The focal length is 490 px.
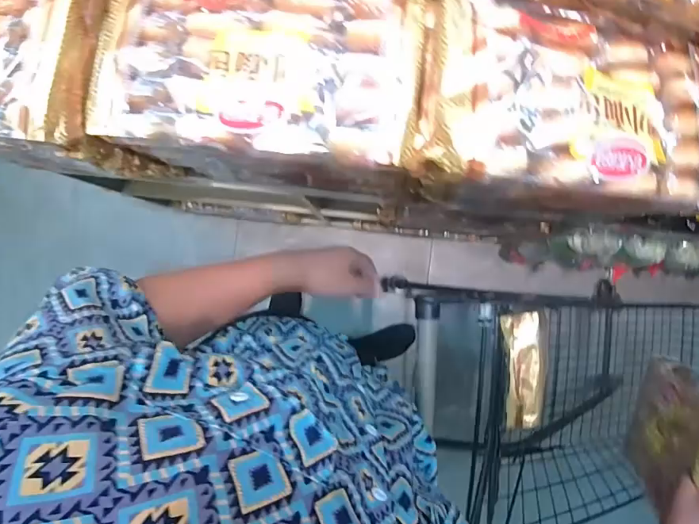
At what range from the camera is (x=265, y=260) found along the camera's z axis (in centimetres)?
51.3

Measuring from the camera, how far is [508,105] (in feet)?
1.429

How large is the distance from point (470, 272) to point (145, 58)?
3.931ft

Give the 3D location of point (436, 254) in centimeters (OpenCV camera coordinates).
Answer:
(26.4, -2.1, 147.0)

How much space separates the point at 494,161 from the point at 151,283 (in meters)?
0.337

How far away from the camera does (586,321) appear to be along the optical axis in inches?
42.44

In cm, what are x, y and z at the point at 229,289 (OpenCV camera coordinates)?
(-12.1, 2.9, 48.6)

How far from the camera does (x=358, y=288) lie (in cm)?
59.1

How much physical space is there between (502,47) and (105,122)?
1.336 feet

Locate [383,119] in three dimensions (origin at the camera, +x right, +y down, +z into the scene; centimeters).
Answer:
(3.2, -13.0, 43.5)

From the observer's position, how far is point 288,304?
1.469 metres

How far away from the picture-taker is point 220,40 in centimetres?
42.5

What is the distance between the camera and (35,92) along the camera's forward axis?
392mm

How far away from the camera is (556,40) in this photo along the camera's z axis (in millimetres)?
429

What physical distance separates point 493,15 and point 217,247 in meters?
1.206

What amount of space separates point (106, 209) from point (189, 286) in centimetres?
113.2

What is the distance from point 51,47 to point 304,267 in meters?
0.362

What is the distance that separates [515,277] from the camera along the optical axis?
4.775 feet
